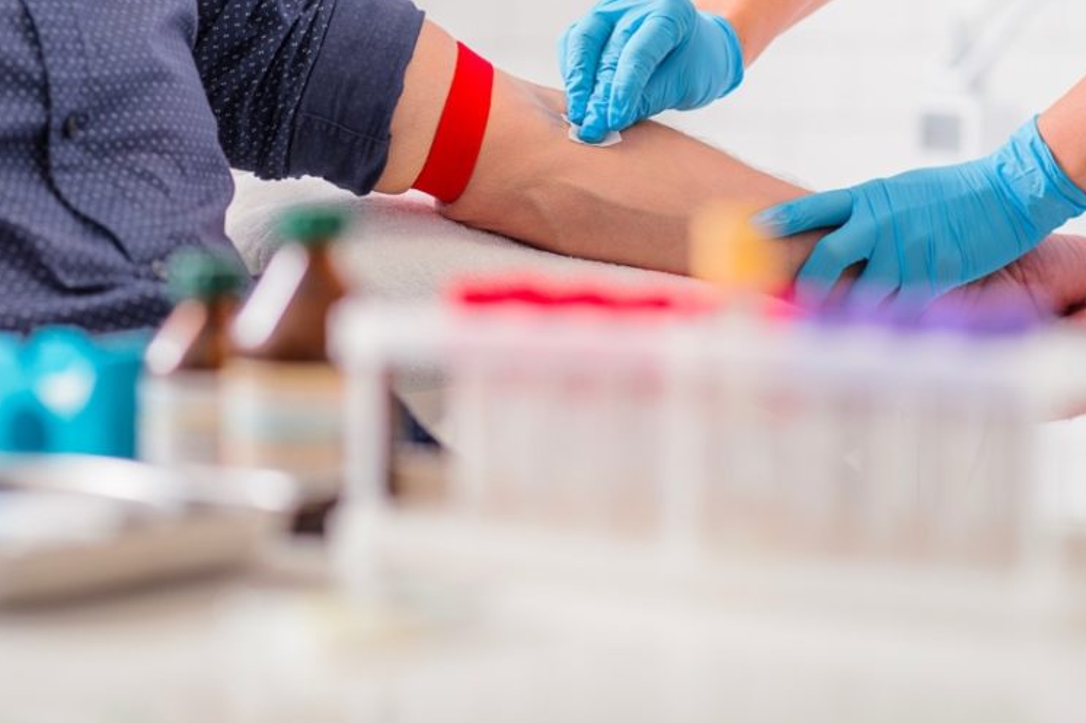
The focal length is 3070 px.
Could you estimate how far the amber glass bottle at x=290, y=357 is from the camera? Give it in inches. It's 45.8 in away.
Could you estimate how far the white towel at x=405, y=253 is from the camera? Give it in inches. It's 69.5 in away.
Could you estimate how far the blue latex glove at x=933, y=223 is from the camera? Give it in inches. It's 71.3 in away.
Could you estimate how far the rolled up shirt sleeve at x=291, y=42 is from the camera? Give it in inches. It's 72.1 in away.
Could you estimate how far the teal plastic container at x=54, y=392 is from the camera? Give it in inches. It's 48.5 in away.
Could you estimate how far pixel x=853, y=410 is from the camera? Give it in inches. It's 41.9 in away.
